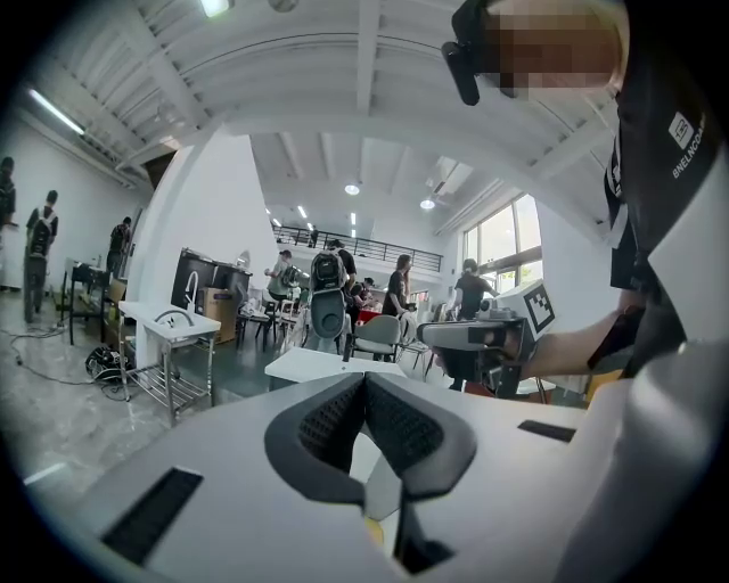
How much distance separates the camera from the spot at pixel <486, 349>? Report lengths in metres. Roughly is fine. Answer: 0.19 m
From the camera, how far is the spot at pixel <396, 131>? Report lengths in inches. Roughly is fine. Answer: 52 in
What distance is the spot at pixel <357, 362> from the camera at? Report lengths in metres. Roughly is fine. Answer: 1.18 m
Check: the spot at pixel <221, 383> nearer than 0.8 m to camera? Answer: No
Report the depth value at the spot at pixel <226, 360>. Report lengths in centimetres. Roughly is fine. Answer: 159 cm
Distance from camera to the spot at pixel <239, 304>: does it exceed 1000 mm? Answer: Yes
